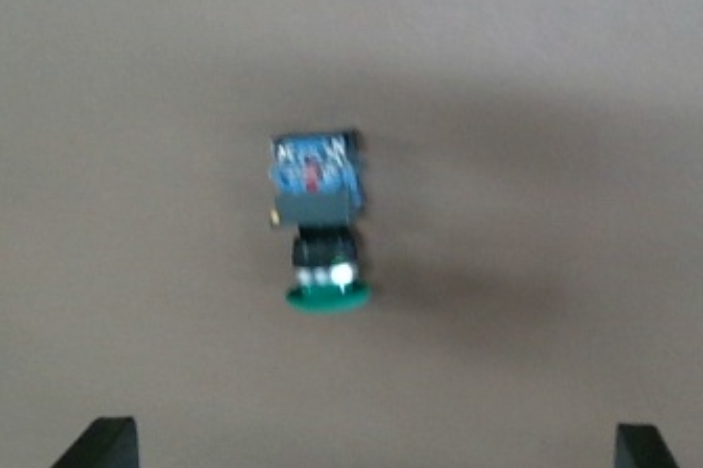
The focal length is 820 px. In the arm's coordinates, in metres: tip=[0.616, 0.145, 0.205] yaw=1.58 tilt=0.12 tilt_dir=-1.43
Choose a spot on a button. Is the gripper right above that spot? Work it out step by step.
Button: pixel (317, 221)
Where the gripper would land: (464, 216)
Gap right in the image ≈ -0.061 m
Gap up in the image ≈ 0.004 m
Image right, in the arm's axes = (cos(yaw), sin(yaw)) = (cos(1.58), sin(1.58)) = (-0.009, 1.000)
Image up, in the arm's axes = (-sin(yaw), cos(yaw)) = (-1.000, -0.009)
Move = gap right × image right + gap up × image up = -0.061 × (-0.009, 1.000) + 0.004 × (-1.000, -0.009) = (-0.003, -0.061) m
Target = tip + move = (0.616, 0.145) + (-0.003, -0.061) = (0.613, 0.084) m
Distance to move = √((-0.003)² + (-0.061)²) = 0.061 m
Lined up (within 0.02 m)? 0.061 ≥ 0.02, so no
